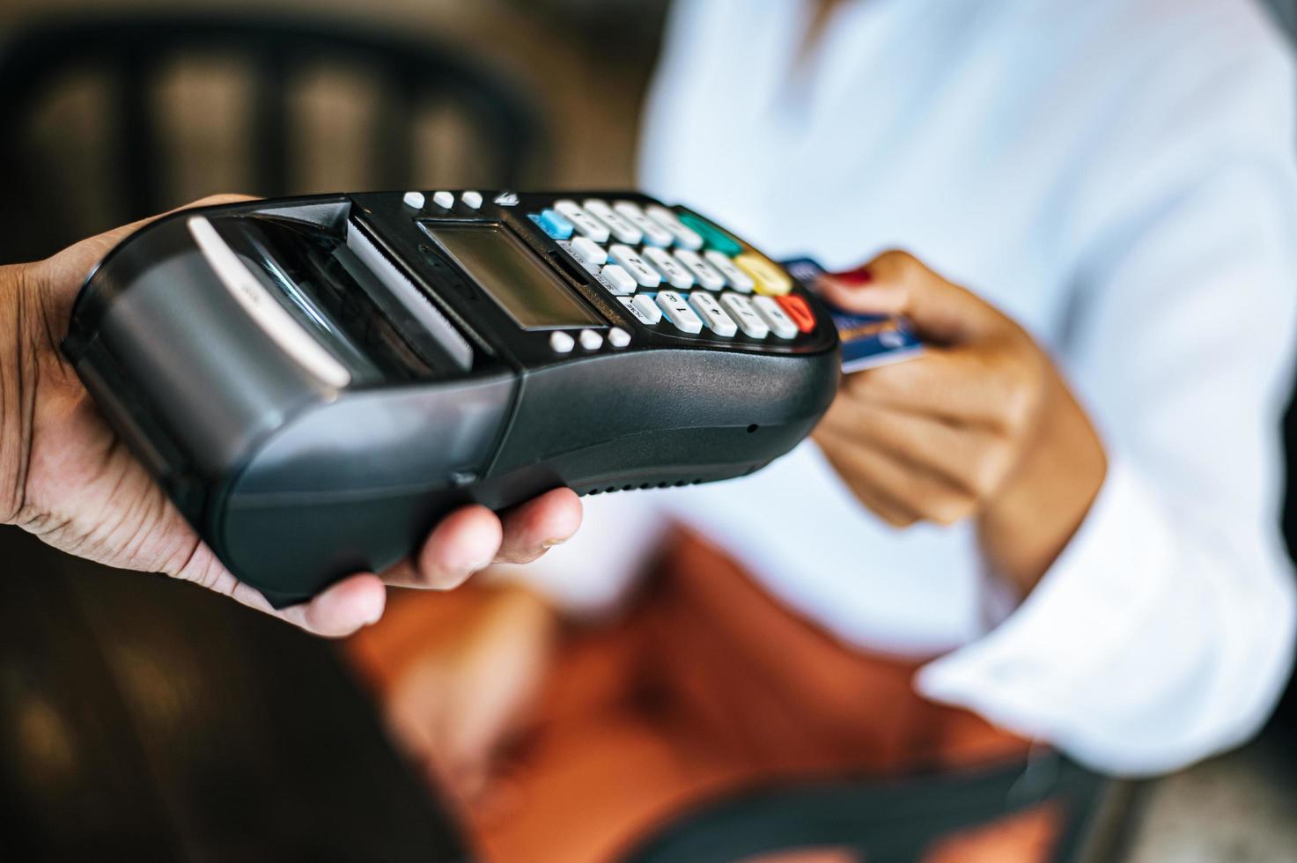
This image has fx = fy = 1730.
depth of the terminal keypad
Report lengths in millimetres. Roughly is fine. Format: JSON Answer: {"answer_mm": 450}
Need to know the nearer one: the credit card terminal or the blue credit card. Format: JSON Answer: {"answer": "credit card terminal"}
At what distance from the camera does the spot at (551, 401) appear in millimetres? Roughly is fine. Format: JSON Answer: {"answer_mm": 393}
How much more depth does the spot at (1050, 644) have than the spot at (30, 328) in millimetres? Roughly is fine. Format: JSON Answer: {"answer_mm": 162}
Determine the distance from the spot at (1050, 644) to the blue credit card near (860, 328). Report lengths in millimetres. Roughly is fine. Format: JSON Answer: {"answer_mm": 159}
how far the terminal keypad near (676, 270) from the credit card terminal near (436, 362)
Report lengths in millimetres. Roughly is fine. Format: JSON Answer: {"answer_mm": 86}
From the camera, how far is the spot at (1252, 200) in millimetres? Roughly is fine. Format: JSON Answer: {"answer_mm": 602}
